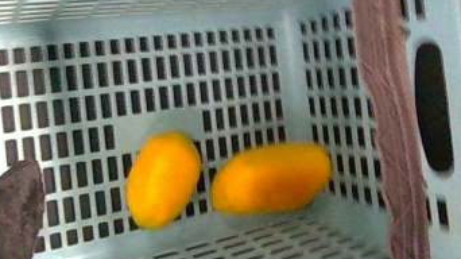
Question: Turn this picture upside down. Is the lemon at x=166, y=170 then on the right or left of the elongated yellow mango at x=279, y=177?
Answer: Right

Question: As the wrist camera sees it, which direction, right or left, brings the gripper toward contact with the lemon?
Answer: Left

